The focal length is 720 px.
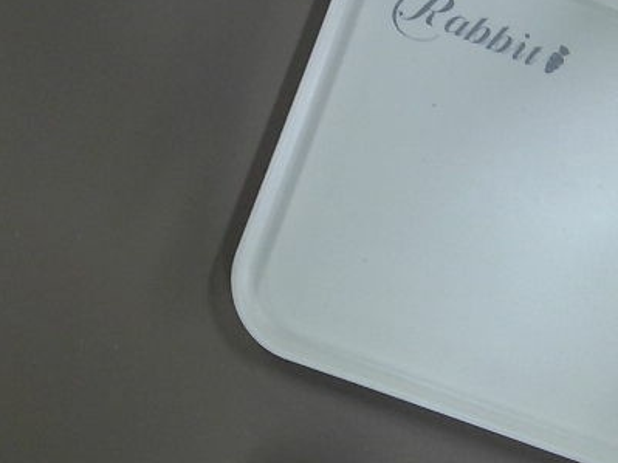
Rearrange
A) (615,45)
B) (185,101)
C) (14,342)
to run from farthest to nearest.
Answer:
(615,45), (185,101), (14,342)

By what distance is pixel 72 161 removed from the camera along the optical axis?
303 millimetres

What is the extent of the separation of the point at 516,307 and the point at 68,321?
0.195m

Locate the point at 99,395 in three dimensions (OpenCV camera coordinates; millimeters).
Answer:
(-85, 67, 294)

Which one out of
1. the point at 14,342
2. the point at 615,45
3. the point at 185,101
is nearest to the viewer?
the point at 14,342

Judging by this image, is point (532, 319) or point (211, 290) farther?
point (532, 319)

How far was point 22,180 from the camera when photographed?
0.979 feet

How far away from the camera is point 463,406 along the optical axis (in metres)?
0.315

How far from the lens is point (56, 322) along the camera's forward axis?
295 millimetres

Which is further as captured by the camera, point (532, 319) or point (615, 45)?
point (615, 45)

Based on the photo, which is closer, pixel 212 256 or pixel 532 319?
pixel 212 256

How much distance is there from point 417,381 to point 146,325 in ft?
0.389

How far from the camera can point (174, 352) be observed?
302mm

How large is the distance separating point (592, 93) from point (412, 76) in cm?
9.0

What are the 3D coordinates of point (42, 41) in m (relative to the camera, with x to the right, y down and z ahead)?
(-0.115, -0.082, 0.306)

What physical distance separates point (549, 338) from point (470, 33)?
0.146 m

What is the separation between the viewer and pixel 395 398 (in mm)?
316

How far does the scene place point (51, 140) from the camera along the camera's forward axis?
0.302 metres

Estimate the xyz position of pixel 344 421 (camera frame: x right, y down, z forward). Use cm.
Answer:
(1.5, 8.1, 31.1)

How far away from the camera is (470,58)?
1.112 ft

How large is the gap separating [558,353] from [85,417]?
0.207 metres

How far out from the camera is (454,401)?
0.316 m

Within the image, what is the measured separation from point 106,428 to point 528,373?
18.4 centimetres
